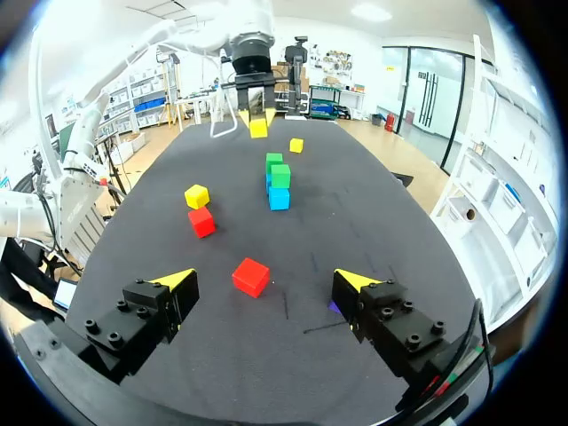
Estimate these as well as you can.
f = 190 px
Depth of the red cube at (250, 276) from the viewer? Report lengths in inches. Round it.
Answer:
7 inches.
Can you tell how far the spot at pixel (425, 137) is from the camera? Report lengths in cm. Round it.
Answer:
273 centimetres.
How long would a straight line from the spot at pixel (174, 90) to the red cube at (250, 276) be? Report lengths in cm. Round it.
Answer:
476 centimetres.
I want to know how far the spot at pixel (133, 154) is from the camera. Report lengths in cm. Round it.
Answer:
246 centimetres.
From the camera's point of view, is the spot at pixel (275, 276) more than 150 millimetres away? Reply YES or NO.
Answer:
YES.
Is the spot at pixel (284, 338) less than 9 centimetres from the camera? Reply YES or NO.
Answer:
NO.
